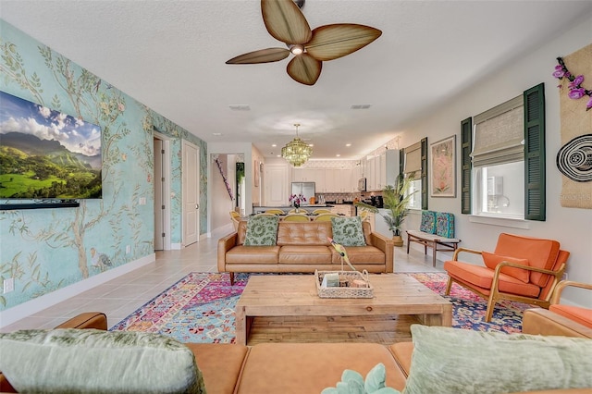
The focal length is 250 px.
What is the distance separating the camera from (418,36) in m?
2.51

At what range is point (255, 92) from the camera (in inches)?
152

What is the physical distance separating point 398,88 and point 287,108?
1845mm

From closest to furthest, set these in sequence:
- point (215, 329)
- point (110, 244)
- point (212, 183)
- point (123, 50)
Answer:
1. point (215, 329)
2. point (123, 50)
3. point (110, 244)
4. point (212, 183)

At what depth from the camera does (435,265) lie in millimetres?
4137

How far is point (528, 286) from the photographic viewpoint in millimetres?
2320

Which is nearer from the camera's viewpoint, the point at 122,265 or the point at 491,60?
the point at 491,60

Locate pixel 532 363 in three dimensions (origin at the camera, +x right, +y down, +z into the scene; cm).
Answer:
(56, 40, 61)

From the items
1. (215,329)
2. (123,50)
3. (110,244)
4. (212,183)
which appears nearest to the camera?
(215,329)

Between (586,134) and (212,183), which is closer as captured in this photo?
(586,134)

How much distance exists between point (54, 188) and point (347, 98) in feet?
12.9

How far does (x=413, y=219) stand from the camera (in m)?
5.72

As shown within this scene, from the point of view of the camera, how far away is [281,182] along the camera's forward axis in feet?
33.7

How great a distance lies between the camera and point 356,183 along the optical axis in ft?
33.0

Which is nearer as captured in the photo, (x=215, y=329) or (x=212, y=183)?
(x=215, y=329)

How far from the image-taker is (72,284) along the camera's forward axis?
118 inches

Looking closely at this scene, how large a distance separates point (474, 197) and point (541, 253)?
1581 mm

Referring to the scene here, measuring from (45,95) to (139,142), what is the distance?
5.24ft

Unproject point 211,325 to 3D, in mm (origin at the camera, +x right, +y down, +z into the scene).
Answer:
(-769, 1165, 2314)

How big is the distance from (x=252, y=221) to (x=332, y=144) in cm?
463

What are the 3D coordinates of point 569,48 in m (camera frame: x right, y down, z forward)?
(2.67, -1.45, 2.49)

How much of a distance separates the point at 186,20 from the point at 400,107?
3.61 meters

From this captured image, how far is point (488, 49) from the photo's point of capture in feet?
9.02
